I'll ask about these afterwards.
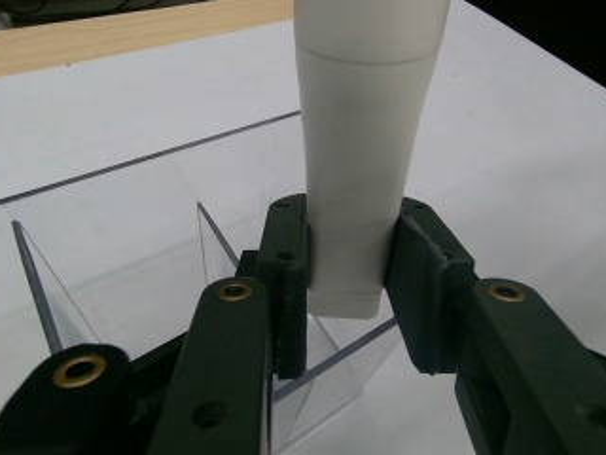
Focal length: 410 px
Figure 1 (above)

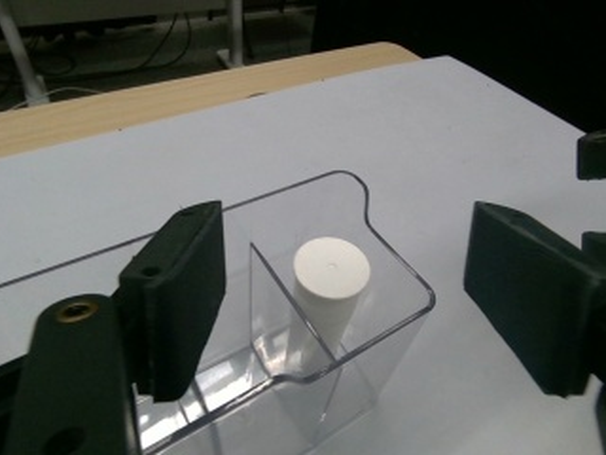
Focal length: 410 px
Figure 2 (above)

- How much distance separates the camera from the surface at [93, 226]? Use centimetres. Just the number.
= 26.2
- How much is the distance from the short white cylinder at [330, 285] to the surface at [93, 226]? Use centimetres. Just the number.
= 19.0
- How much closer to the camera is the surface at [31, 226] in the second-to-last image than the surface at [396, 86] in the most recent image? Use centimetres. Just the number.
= 33.4
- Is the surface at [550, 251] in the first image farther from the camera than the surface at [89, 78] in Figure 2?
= Nope
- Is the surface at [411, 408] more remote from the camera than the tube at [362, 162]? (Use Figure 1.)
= Yep
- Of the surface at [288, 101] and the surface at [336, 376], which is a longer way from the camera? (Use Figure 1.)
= surface at [288, 101]
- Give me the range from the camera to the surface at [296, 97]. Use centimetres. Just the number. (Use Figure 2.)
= 39.1
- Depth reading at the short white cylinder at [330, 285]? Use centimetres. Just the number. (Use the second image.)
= 13.5
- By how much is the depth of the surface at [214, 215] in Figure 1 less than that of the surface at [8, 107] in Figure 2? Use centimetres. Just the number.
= 116.5
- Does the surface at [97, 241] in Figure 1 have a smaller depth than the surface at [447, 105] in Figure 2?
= Yep
